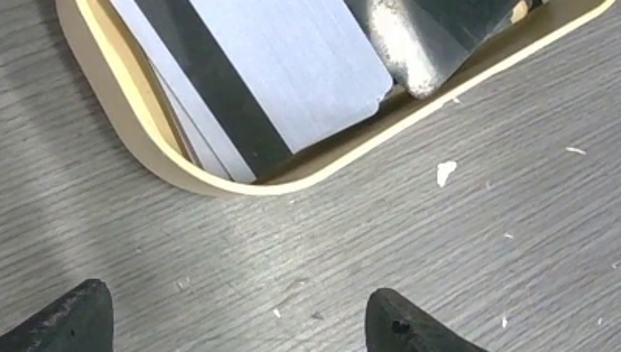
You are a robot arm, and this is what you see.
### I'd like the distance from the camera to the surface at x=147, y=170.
That's 205 millimetres.

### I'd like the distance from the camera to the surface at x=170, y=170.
That's 178 millimetres.

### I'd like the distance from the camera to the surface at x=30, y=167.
That's 189 millimetres.

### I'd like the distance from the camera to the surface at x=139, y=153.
That's 187 millimetres.

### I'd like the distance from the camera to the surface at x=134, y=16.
That's 186 millimetres.

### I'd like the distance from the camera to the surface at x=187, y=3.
That's 187 millimetres.

